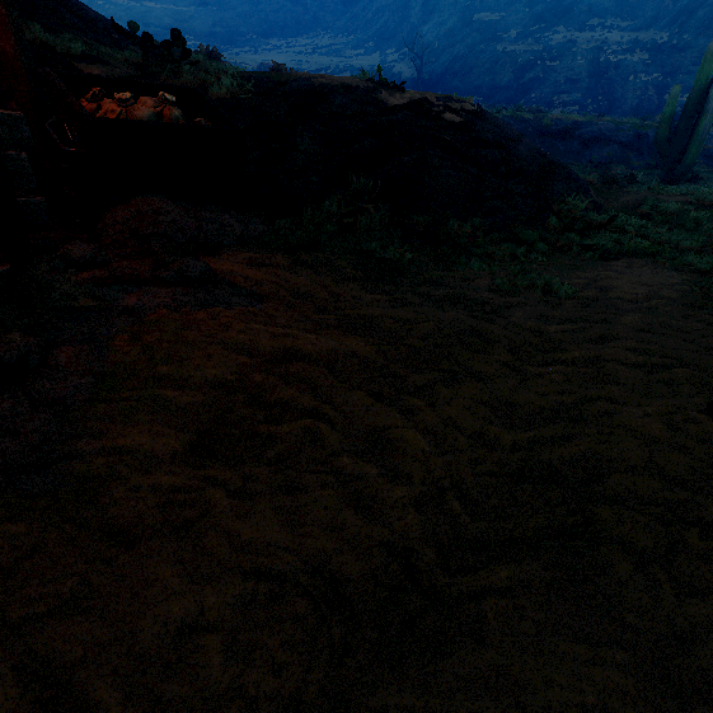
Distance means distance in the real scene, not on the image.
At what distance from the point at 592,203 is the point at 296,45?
89859 mm

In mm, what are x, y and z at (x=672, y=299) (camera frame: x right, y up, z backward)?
(2625, 478, -3352)

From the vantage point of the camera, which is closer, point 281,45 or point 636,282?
point 636,282

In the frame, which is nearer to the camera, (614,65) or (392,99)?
(392,99)

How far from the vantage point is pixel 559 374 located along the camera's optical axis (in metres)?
2.15

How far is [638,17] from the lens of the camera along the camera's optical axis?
156ft

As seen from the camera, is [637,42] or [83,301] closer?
[83,301]

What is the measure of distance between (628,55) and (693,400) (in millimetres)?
55370

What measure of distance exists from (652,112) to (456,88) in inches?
893

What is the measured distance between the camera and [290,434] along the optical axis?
1628mm

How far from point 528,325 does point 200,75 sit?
604cm

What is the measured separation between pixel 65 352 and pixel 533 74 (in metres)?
53.4

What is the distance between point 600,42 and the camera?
141 ft

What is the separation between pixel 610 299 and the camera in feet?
11.0

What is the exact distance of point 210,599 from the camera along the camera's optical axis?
96 cm

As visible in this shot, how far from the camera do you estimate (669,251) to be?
5.00m

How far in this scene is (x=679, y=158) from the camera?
1351 centimetres

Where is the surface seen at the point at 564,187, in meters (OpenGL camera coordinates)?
(3.91, 3.18, -7.52)

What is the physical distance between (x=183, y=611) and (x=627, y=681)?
0.96 m

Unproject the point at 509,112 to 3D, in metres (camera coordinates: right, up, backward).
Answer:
(7.90, 12.67, -20.64)

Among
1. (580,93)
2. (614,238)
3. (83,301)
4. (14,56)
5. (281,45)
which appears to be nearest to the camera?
(83,301)

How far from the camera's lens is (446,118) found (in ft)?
21.7

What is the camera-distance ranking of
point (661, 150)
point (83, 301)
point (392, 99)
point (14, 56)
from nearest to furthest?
point (83, 301) → point (14, 56) → point (392, 99) → point (661, 150)
